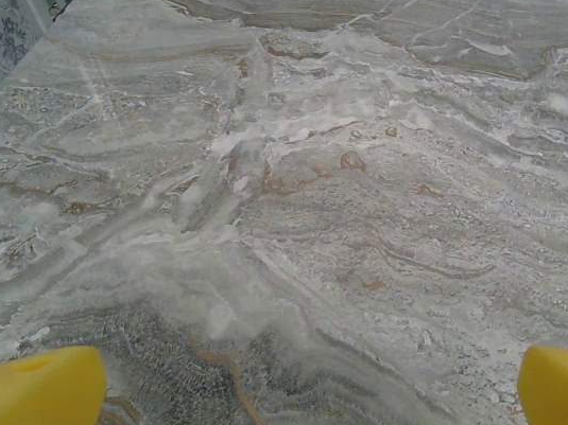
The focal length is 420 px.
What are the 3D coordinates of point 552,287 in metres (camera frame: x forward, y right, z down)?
(0.172, 0.115, 0.032)

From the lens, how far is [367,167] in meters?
0.222

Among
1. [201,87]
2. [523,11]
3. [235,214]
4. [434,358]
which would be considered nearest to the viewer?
[434,358]

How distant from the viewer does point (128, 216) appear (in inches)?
8.27

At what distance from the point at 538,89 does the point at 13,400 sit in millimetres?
301

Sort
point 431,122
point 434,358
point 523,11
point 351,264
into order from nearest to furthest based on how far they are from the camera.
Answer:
point 434,358 < point 351,264 < point 431,122 < point 523,11

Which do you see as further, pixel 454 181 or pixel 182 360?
pixel 454 181

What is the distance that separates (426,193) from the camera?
0.685ft

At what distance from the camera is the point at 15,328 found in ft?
0.577

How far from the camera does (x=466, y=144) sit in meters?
0.229

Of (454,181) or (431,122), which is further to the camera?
(431,122)

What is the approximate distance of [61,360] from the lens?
83 millimetres

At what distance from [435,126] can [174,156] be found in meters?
0.151

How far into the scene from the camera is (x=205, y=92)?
27.2cm

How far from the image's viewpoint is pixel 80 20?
1.123 feet

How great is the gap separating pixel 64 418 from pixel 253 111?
0.203m

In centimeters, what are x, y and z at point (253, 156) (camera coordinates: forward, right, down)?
(23.2, -1.7, -3.1)

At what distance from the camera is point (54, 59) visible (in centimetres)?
30.6

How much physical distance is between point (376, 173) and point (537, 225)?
0.082 m

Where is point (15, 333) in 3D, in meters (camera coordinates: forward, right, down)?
(0.174, -0.110, 0.050)

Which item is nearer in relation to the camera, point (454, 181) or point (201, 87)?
point (454, 181)

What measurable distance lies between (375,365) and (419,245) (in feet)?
0.200

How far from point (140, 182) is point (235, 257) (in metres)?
0.072
